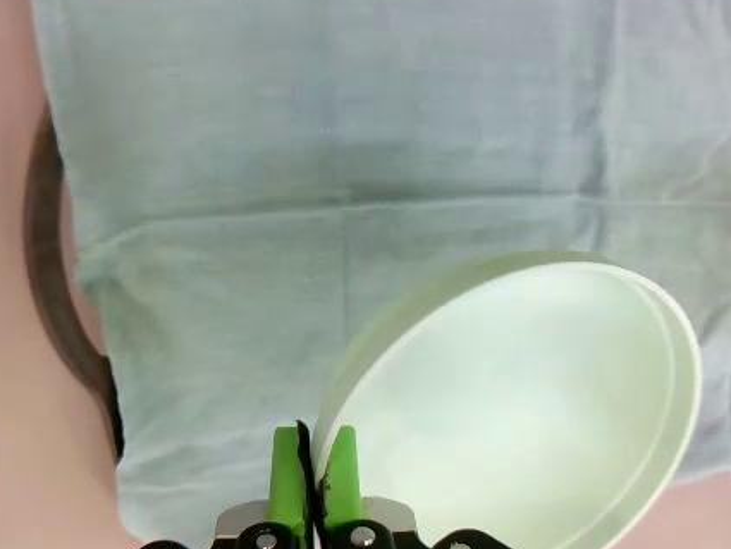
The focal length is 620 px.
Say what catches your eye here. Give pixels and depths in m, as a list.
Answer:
- bowl (528, 400): 0.187 m
- mat (425, 73): 0.218 m

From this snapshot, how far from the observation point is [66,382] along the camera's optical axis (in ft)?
0.791

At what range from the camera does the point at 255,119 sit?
212 mm

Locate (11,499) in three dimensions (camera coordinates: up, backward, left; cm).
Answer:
(-11.0, -25.9, 17.5)

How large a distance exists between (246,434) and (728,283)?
9.71 inches

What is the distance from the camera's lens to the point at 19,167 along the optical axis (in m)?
0.204

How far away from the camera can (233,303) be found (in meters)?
0.235

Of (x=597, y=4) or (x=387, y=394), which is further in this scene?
(x=597, y=4)

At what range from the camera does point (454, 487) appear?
0.623ft

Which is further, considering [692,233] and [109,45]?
[692,233]

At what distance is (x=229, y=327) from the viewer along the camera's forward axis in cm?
23.8

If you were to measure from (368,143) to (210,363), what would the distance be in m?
0.106

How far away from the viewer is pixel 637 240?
0.262 meters

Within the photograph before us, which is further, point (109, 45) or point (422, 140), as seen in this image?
point (422, 140)

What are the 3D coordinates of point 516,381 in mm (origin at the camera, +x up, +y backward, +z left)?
(-32, -184, -46)

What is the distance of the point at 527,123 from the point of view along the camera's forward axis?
0.762 feet

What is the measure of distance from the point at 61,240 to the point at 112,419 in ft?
0.255

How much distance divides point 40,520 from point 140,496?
0.244 feet
